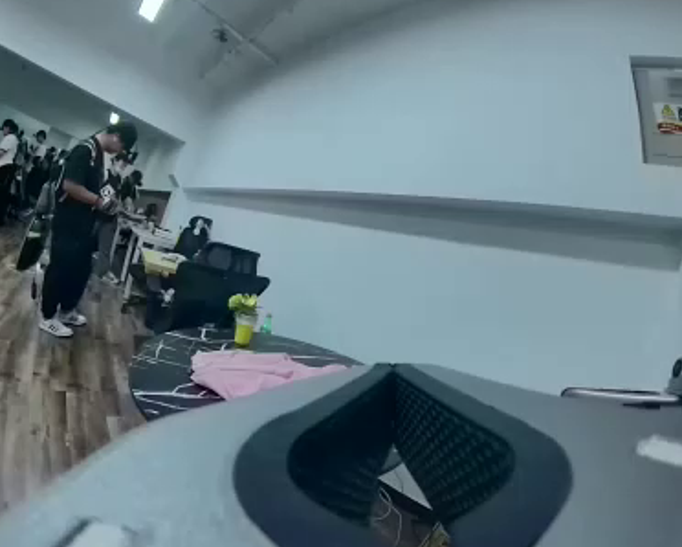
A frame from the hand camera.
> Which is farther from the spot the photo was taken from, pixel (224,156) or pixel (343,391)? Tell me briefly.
That's pixel (224,156).
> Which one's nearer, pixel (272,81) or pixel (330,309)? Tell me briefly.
Pixel (330,309), I think.
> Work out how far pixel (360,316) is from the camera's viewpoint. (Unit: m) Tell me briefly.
The depth is 1.49 metres.
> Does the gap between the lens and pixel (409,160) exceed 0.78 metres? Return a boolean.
true
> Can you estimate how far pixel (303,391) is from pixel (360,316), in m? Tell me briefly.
My estimate is 1.42 metres.
